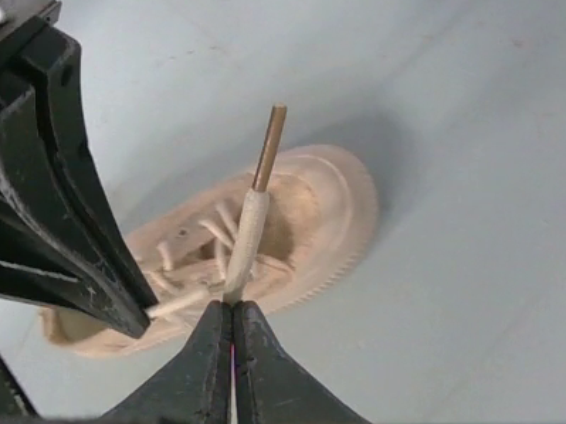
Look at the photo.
- range to the surface at column 409, row 419: 41.2 centimeters
- the surface at column 349, row 122 to the surface at column 463, row 10 straight line: 10.5 centimeters
- depth of the surface at column 349, row 122: 44.1 centimeters
- larger camera distance the surface at column 292, row 65 or the surface at column 9, row 193: The surface at column 292, row 65
- distance the surface at column 409, row 419 to the surface at column 189, row 230: 19.4 centimeters
